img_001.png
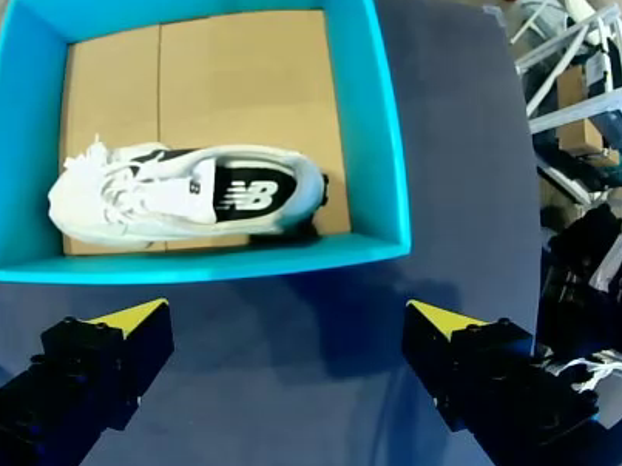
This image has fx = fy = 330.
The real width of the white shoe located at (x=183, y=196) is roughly 76 millimeters.
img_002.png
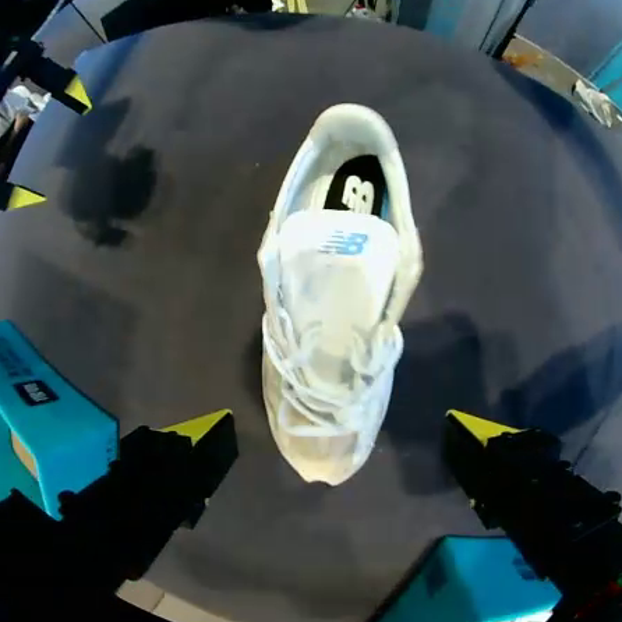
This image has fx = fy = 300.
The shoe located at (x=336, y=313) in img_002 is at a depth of 173 millimeters.
